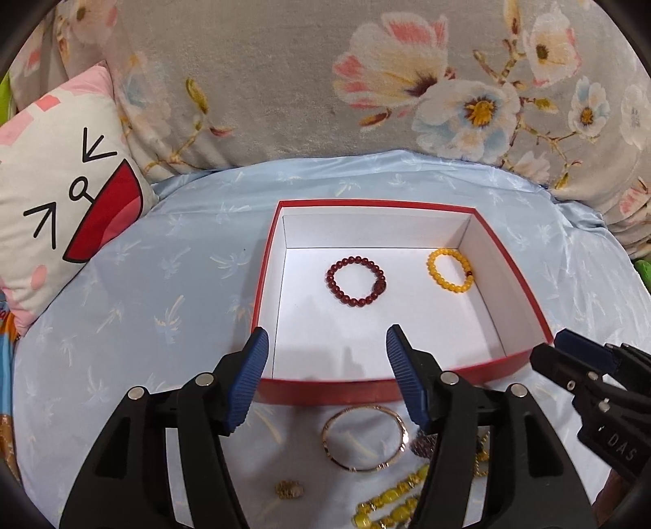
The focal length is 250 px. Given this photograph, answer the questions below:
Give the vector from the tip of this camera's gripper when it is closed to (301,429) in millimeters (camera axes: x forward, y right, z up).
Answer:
(24, -18, -86)

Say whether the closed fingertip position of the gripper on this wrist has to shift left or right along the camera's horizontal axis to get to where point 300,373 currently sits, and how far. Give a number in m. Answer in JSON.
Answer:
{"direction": "left", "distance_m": 0.021}

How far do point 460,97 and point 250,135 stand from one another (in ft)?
1.19

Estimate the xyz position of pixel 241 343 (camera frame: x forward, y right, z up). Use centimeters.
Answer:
(20.5, -7.5, -7.0)

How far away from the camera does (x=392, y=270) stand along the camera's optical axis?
27.0 centimetres

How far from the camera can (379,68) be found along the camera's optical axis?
0.928 feet

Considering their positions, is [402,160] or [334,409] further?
[402,160]

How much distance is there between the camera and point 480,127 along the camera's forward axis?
34.8cm

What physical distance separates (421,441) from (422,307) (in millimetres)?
131

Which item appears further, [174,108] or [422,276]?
[174,108]

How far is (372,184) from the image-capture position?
363mm

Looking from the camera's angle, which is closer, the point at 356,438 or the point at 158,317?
the point at 356,438

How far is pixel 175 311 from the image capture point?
22.4 centimetres

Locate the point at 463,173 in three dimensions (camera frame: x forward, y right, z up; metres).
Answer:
(0.405, 0.263, 0.174)

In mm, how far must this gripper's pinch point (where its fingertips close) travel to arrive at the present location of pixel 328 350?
83

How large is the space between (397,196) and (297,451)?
1.092 ft

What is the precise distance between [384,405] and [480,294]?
17.0cm

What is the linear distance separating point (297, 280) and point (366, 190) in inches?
7.18

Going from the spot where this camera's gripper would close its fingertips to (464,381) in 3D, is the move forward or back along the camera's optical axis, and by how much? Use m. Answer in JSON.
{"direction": "back", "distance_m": 0.062}

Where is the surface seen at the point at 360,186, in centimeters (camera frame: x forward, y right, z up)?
(36.2, 5.2, 11.7)

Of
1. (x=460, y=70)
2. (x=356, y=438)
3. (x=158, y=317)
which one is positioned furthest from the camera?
(x=460, y=70)

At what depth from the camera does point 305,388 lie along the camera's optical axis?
5.08 inches

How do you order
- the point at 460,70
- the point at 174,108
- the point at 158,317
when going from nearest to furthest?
the point at 158,317, the point at 460,70, the point at 174,108

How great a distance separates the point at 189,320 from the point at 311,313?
123 mm

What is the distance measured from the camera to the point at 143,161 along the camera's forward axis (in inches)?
14.63

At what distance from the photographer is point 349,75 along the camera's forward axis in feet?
0.96

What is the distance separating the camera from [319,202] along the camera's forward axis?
0.26 meters
